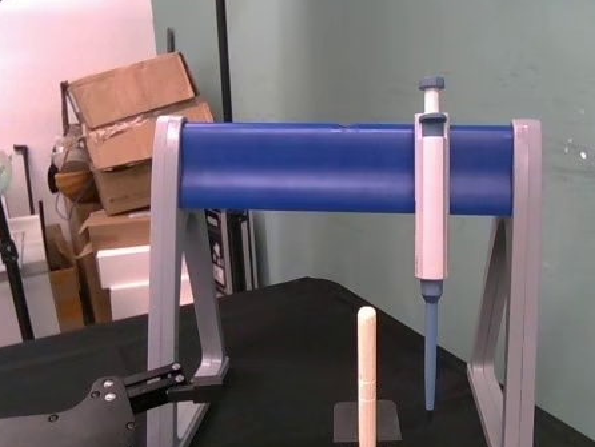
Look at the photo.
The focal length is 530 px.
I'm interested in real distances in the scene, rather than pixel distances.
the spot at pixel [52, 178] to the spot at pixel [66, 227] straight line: 29 centimeters
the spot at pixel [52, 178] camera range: 221 centimeters
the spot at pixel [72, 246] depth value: 228 centimeters
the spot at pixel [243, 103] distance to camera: 167 centimeters
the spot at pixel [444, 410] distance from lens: 49 centimeters
